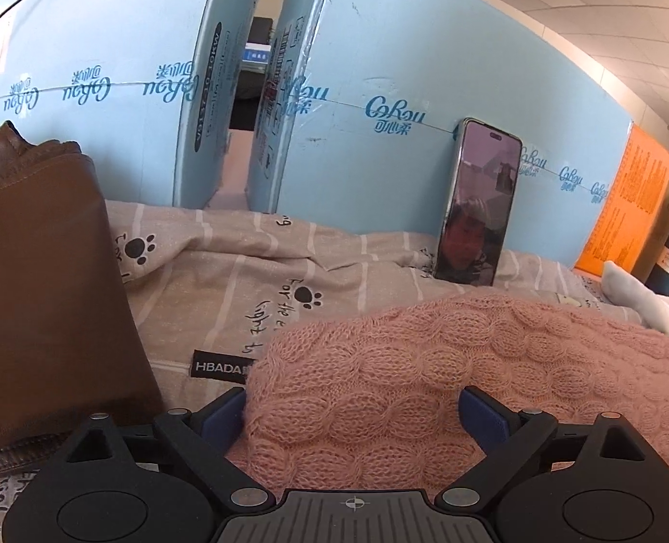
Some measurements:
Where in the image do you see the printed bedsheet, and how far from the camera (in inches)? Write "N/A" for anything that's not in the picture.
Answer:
(239, 280), 9.3 inches
